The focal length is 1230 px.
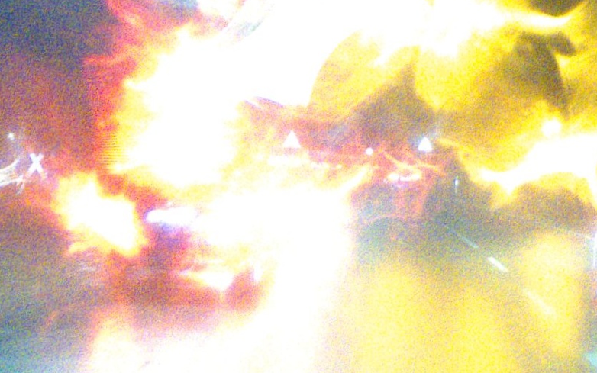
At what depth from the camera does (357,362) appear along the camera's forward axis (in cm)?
1002

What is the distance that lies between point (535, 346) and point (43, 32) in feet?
135

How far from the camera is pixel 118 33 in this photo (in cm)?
2975

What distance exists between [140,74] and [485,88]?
4904 cm

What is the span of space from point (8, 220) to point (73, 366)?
40.9m

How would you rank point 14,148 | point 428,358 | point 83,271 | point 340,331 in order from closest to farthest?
point 428,358 → point 340,331 → point 83,271 → point 14,148

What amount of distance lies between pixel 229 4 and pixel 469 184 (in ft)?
160

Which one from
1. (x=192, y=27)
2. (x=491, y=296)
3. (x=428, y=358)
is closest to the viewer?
(x=428, y=358)

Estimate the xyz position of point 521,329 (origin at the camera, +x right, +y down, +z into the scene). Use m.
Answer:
(2.20, 1.36, 12.04)

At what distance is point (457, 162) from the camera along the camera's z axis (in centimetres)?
7685

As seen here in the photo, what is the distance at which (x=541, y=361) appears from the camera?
10.1 m

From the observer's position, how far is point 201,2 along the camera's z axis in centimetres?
2984

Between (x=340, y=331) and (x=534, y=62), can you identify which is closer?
(x=340, y=331)

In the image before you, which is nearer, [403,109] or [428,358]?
[428,358]

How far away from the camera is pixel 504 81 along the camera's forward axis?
68.3m

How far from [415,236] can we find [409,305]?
6245 centimetres

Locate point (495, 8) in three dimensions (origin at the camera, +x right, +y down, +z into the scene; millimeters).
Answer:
(6218, -5401, 38709)

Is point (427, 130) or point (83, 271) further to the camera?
point (427, 130)

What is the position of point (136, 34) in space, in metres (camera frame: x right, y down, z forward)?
(-3.76, -3.40, 29.79)

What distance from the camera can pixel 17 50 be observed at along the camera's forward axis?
49412 mm

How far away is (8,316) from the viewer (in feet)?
45.0

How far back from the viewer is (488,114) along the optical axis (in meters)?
76.5

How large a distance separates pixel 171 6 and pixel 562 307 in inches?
698
